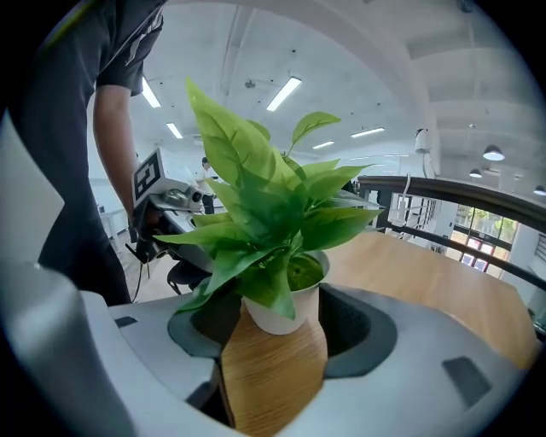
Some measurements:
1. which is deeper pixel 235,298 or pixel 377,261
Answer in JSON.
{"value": "pixel 377,261"}
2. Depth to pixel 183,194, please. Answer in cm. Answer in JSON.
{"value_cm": 17.5}
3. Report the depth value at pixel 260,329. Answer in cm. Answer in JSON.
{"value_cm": 14.2}
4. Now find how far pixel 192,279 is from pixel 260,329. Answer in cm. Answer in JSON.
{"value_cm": 11.3}
